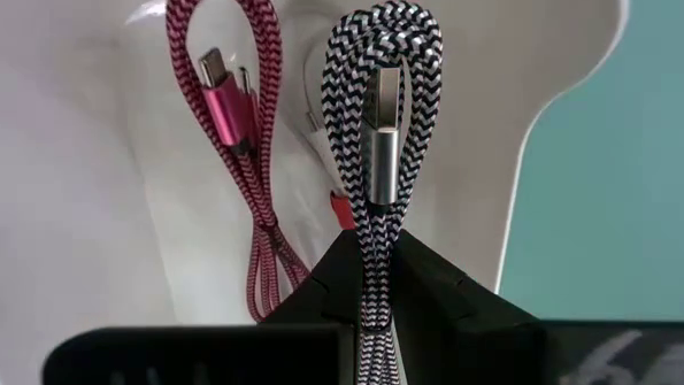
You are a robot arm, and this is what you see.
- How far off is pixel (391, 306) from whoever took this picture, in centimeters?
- 9.5cm
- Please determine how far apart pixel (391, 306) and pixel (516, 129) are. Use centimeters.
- 10.5cm
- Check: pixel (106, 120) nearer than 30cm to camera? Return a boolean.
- true
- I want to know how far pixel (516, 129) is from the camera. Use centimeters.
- 15.8cm
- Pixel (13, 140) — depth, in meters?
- 0.152m
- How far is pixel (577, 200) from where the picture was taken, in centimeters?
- 18.0cm
